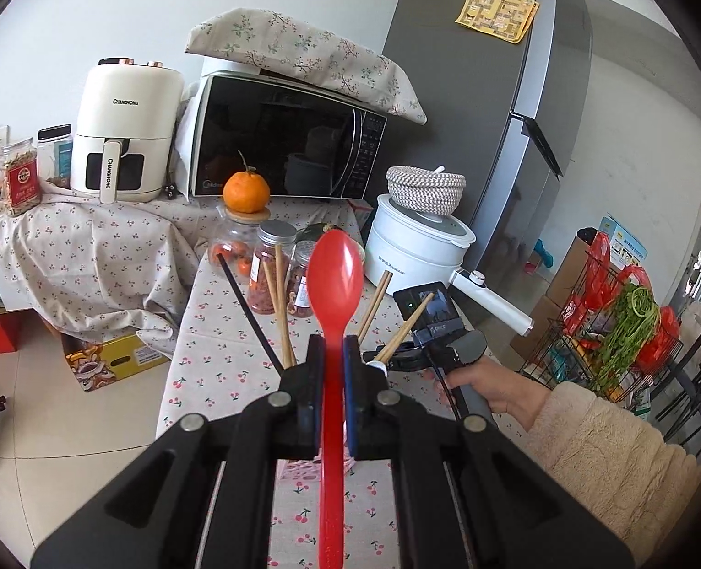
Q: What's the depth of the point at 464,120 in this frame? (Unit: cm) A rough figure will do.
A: about 64 centimeters
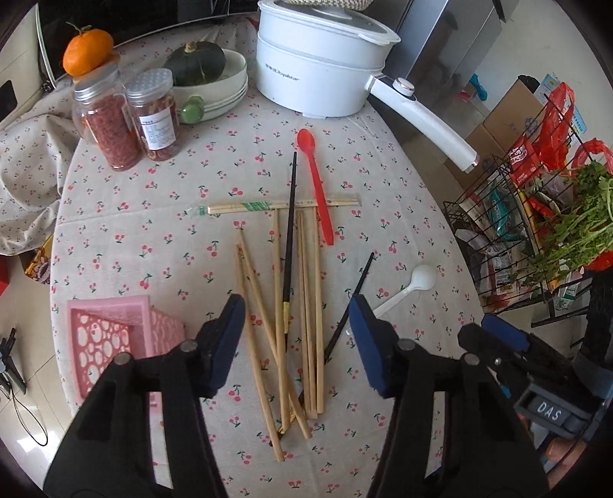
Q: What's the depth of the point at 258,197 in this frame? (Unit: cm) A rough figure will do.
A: about 28 centimeters
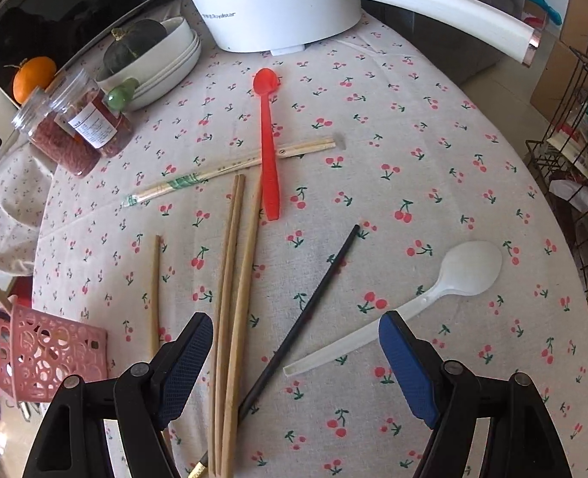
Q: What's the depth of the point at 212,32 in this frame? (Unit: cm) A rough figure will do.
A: about 26 centimeters
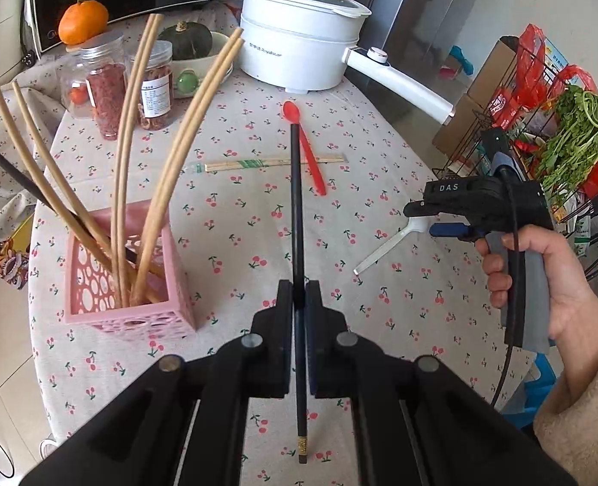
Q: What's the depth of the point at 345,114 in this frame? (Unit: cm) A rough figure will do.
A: about 42 centimeters
